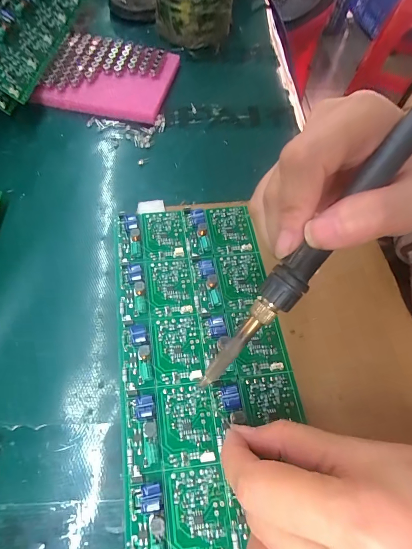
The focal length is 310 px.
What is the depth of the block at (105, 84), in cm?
31.6
